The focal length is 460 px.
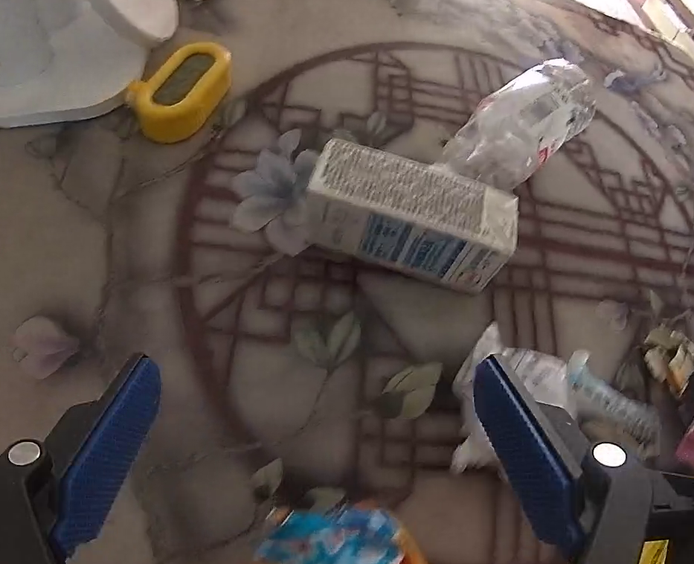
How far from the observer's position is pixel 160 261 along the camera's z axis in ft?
0.801

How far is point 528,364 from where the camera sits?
0.195 meters

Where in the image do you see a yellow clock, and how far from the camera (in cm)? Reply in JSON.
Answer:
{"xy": [183, 88], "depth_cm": 27.3}

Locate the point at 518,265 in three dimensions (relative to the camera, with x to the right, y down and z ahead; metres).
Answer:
(0.111, -0.009, 0.281)

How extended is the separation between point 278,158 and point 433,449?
0.657 ft

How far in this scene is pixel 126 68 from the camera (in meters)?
0.288

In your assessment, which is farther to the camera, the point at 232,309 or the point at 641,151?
the point at 641,151

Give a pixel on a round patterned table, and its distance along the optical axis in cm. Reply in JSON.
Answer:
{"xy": [640, 124], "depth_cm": 38.9}

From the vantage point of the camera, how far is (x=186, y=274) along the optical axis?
243 mm

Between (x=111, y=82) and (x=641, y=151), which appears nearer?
(x=111, y=82)

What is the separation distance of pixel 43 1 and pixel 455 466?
1.317ft

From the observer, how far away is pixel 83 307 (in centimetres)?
22.4

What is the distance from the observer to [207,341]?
22.9 centimetres

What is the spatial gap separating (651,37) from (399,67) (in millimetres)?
503

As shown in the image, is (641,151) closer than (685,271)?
No

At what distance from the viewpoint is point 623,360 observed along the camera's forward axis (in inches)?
10.28

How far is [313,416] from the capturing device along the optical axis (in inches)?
8.70

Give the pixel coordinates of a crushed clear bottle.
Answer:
[525,118]

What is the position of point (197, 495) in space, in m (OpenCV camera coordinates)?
(-0.069, 0.103, 0.193)

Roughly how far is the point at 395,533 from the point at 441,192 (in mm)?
162
